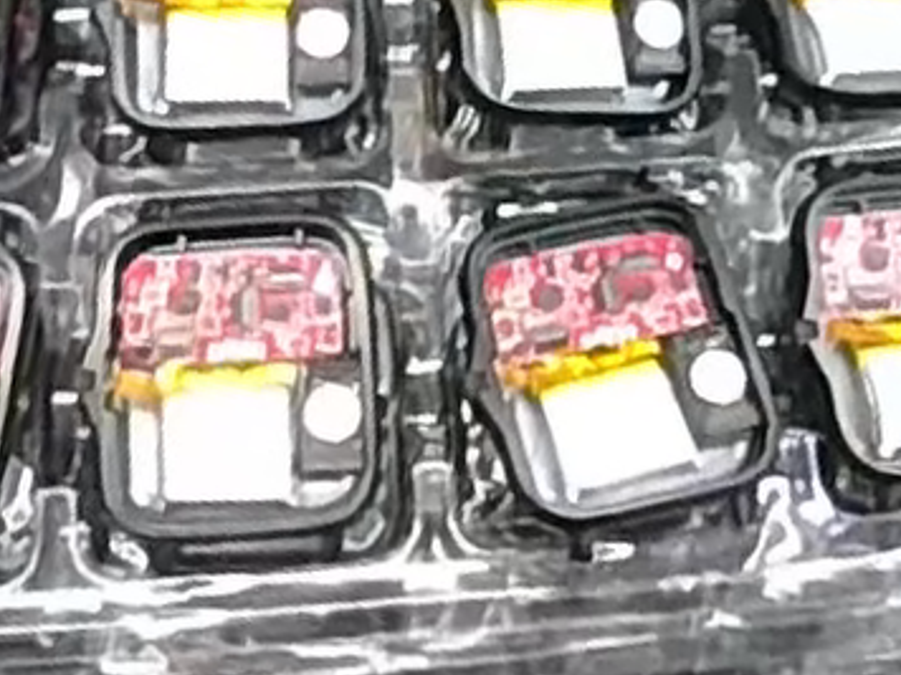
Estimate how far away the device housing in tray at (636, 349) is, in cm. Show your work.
Endpoints: (618, 209), (616, 522)
True size ≈ 4.3 cm
Size in the image = sqrt((618 - 616)^2 + (522 - 209)^2) = 313 px
Focal length ≈ 1630 px
Depth = focal length * true size / size in the image = 1630 * 4.3 / 313 = 22.4 cm
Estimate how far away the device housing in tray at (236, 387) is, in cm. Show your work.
Endpoints: (238, 227), (236, 545)
True size ≈ 4.3 cm
Size in the image = sqrt((238 - 236)^2 + (545 - 227)^2) = 318 px
Depth = focal length * true size / size in the image = 1630 * 4.3 / 318 = 22.0 cm
